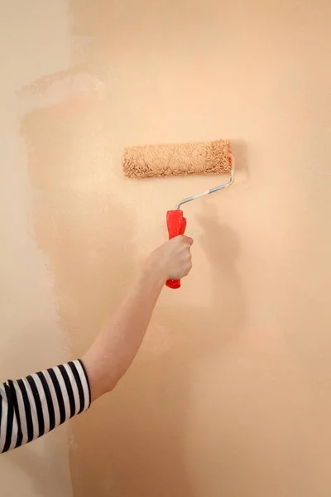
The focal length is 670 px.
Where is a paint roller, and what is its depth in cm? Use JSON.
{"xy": [180, 166], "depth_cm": 118.4}
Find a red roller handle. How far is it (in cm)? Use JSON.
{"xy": [173, 232], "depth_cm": 114.4}
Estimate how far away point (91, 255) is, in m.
1.26
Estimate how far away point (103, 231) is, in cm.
125.2
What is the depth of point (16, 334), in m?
1.29
